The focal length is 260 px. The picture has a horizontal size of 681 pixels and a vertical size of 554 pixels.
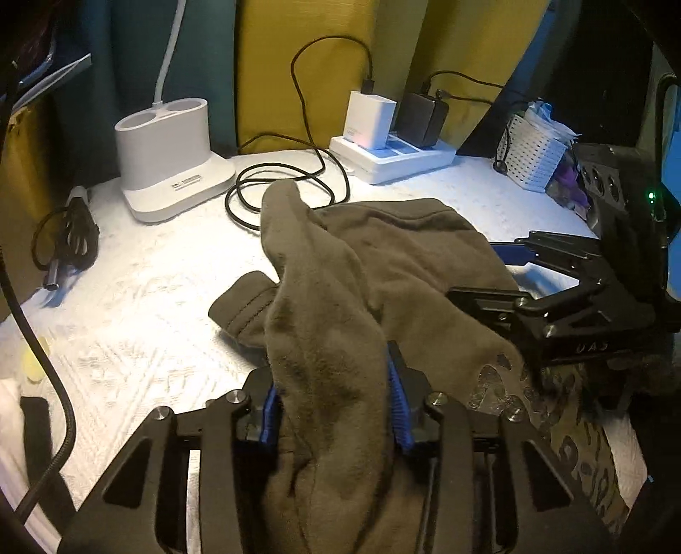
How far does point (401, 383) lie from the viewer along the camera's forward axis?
3.39 inches

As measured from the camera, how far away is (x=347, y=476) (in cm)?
6.9

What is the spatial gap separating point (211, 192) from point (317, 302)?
0.16m

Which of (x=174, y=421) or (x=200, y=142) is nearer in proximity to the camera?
(x=174, y=421)

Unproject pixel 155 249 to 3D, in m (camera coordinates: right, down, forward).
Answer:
(-0.128, -0.022, 0.149)

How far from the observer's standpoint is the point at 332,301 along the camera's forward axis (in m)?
0.09

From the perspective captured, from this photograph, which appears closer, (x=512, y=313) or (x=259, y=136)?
(x=512, y=313)

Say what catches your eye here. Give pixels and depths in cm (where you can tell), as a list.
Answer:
- white perforated basket (532, 153): 31.0 cm
- white textured cover (149, 319): 11.8 cm
- white power strip (392, 158): 24.4 cm
- patterned cloth (574, 426)
- coiled black cable (295, 168)
- olive-brown fleece garment (382, 264): 15.5 cm

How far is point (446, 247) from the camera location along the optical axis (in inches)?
6.95

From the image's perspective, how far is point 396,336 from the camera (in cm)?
12.3

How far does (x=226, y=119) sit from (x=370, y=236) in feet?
0.65

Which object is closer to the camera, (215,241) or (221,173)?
(215,241)

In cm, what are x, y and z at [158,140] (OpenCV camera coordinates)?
(-14.9, -11.7, 15.5)

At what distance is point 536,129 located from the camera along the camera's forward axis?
28.1 cm

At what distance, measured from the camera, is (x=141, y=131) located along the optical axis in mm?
137

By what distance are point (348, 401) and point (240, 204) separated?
170 millimetres

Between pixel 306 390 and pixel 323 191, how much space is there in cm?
18.4

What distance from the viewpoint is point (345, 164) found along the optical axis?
0.849 feet
